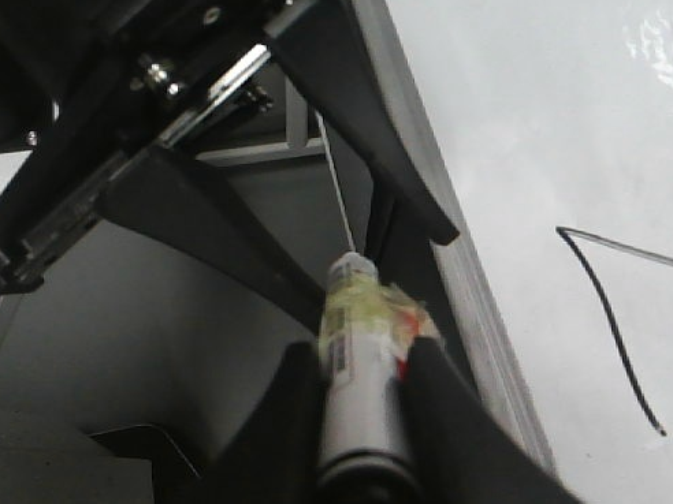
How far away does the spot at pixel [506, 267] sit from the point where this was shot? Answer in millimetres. It's about 287mm away.
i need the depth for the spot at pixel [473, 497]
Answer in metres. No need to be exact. It's 0.07m away.
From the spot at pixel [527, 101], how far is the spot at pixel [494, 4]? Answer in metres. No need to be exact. They're about 0.06m apart.
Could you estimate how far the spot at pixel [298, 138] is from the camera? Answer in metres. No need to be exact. It's 1.27m away.
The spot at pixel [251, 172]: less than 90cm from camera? nope
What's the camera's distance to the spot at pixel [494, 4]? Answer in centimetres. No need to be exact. It's about 32cm away.
